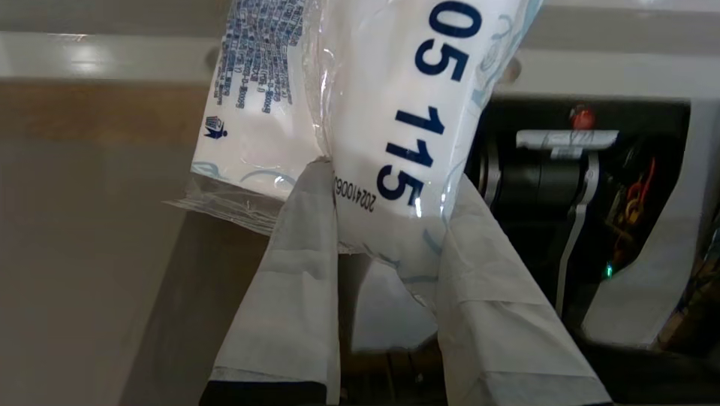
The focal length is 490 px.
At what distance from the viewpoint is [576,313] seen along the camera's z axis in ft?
2.591

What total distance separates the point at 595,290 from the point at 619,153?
0.240 metres

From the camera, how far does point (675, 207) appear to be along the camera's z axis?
71.0 cm

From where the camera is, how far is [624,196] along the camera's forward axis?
733mm

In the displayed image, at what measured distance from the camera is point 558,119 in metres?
0.628

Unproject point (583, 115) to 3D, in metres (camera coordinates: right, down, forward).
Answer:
(0.278, -0.110, 0.622)

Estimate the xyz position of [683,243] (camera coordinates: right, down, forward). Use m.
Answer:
(0.483, 0.060, 0.749)

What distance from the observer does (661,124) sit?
640 millimetres

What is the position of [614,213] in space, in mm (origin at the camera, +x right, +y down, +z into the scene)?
(380, 15, 747)

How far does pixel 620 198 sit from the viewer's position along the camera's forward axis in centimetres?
73.5

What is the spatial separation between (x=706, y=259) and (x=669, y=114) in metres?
0.277

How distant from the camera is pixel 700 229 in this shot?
0.741 metres

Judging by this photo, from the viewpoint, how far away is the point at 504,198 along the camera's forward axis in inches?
28.43

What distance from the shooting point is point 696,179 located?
681mm
